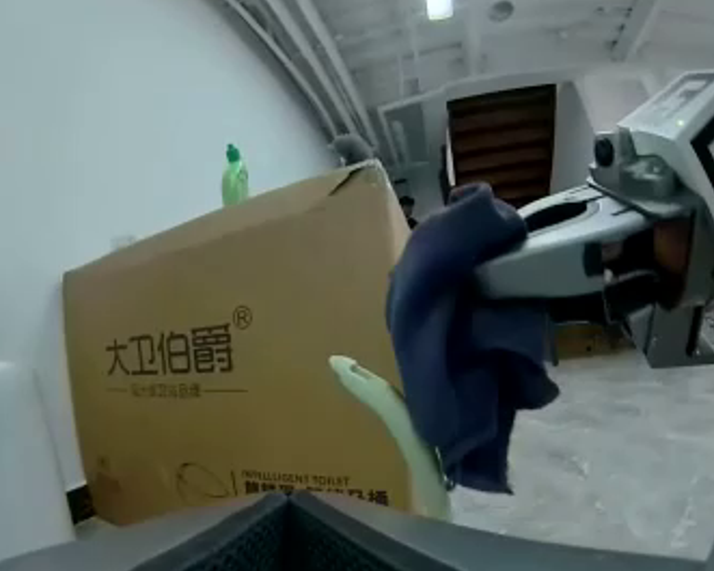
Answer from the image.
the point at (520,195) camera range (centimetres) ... 427
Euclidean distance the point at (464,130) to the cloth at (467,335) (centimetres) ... 415
